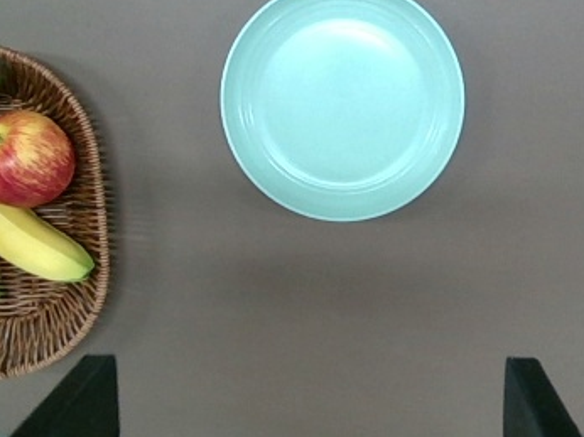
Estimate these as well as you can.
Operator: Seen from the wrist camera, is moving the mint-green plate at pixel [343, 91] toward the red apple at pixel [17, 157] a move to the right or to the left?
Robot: left
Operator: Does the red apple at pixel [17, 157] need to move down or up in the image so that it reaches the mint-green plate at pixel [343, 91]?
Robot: up
